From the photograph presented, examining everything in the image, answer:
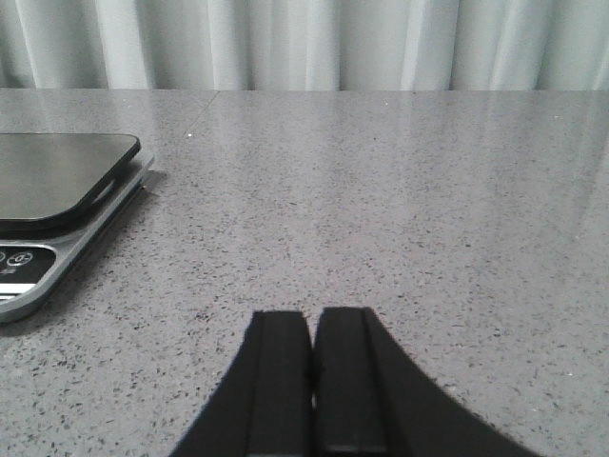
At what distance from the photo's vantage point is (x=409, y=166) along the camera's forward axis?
1.376ft

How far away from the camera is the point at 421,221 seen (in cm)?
32.8

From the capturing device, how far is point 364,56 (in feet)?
2.24

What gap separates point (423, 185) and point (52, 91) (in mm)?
552

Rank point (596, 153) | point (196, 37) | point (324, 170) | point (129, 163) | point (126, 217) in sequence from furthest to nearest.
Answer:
point (196, 37) → point (596, 153) → point (324, 170) → point (129, 163) → point (126, 217)

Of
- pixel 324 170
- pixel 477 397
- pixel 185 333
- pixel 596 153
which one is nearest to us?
pixel 477 397

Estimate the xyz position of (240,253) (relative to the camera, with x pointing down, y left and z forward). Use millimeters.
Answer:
(23, 38, 292)

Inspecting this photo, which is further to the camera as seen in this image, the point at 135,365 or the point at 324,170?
the point at 324,170

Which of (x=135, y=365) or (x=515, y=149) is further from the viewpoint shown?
(x=515, y=149)

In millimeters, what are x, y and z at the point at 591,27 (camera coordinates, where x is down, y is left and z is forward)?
(-254, -387, 630)

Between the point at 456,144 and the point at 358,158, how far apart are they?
10.8 cm

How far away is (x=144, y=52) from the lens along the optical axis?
65.9 cm

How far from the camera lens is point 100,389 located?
0.653 ft

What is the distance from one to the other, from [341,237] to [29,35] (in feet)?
1.93

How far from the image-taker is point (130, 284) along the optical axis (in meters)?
0.27

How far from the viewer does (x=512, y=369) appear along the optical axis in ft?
0.68

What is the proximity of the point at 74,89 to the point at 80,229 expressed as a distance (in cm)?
50.9

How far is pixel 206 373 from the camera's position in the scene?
0.679 feet

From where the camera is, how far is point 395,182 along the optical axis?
1.273 ft

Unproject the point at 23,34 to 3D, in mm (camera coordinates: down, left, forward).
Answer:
(-269, 410, 695)

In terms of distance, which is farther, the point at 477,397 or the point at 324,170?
the point at 324,170

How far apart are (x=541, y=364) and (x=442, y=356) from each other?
4.3 centimetres

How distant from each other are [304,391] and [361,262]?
0.20 meters
